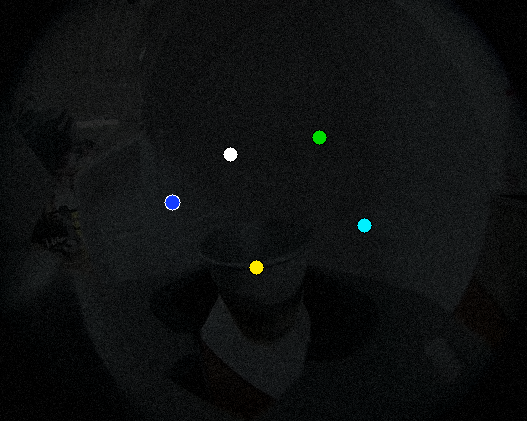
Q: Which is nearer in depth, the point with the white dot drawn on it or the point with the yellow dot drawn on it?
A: the point with the yellow dot drawn on it
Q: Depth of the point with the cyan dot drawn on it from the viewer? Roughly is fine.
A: about 16 cm
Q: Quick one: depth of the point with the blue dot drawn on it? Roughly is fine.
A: about 17 cm
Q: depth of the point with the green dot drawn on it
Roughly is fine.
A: about 18 cm
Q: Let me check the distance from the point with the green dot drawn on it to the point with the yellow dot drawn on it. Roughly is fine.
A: about 21 cm
